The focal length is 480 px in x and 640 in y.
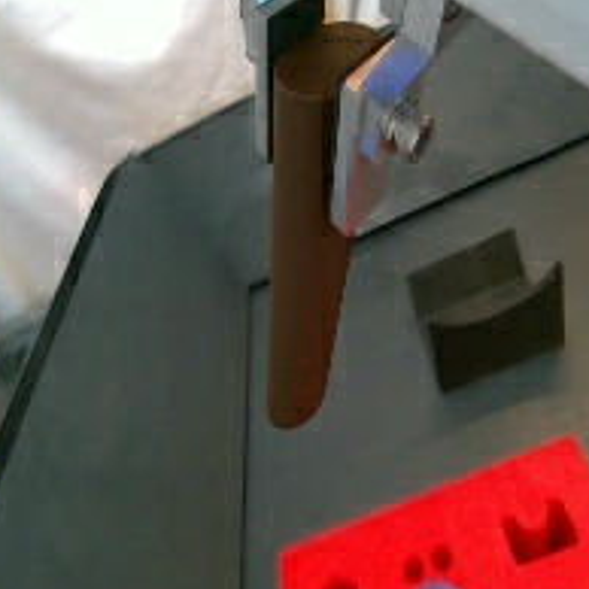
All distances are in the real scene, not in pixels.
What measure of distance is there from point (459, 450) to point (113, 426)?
0.316 m

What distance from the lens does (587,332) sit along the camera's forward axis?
0.451 metres

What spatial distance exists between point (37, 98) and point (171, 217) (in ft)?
1.030

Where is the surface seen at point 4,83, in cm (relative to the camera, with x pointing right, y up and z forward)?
(-47.3, 25.8, 75.2)

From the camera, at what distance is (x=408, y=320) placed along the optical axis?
0.541 m

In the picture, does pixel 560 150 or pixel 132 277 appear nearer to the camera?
pixel 132 277

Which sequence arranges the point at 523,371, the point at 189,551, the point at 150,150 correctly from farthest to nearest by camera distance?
1. the point at 150,150
2. the point at 523,371
3. the point at 189,551

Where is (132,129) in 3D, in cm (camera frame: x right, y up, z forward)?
(-27.6, 21.2, 79.5)

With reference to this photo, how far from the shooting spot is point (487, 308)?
1.646ft

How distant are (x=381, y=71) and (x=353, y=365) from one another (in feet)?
1.438

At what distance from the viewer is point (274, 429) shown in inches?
20.53

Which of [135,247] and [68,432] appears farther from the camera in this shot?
[135,247]

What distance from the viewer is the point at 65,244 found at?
0.888 metres

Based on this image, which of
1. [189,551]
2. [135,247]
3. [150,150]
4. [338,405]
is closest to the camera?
[189,551]

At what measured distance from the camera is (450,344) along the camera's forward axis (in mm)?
441

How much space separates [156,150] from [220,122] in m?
0.106

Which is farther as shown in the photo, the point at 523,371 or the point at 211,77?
the point at 211,77

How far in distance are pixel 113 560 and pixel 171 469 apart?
3.35 inches

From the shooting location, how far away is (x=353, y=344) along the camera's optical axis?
1.810 feet

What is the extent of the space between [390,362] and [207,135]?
375mm

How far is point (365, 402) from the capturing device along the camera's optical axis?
1.633 feet

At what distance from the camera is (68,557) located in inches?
14.26

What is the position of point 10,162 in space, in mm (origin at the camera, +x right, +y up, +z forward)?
(-496, 173, 810)
